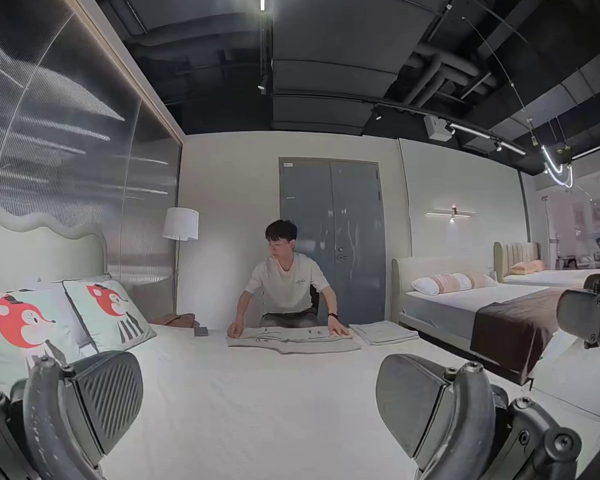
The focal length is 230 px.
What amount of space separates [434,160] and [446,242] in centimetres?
133.9

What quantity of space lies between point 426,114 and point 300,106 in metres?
1.700

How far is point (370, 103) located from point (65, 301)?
3.300 meters

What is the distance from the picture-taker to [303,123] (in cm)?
300.4

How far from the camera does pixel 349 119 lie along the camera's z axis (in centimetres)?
291.9

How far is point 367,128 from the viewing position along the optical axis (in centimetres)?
335.3

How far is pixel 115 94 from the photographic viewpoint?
1276mm

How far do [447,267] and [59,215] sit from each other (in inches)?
163.90

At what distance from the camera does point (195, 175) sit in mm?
2897

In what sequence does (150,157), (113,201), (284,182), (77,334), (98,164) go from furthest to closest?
(284,182) → (150,157) → (113,201) → (98,164) → (77,334)

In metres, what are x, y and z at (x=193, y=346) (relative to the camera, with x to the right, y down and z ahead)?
(-0.496, 0.515, 0.964)

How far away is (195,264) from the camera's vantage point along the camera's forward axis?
274.8cm

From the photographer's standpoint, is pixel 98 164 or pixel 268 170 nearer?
pixel 98 164

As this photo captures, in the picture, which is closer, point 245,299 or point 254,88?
point 245,299

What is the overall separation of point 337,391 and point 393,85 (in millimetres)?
4219

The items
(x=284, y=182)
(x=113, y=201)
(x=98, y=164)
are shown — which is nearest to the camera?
(x=98, y=164)

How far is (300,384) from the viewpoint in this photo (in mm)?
695

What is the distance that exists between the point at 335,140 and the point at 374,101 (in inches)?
35.70

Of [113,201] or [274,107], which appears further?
[274,107]

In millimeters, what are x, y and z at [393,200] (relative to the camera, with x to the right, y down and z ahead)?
(1366, -567, 3244)

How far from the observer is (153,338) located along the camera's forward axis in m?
0.984

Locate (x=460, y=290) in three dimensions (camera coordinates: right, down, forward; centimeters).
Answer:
(209.1, 61.6, 255.1)

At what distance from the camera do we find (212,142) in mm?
2985
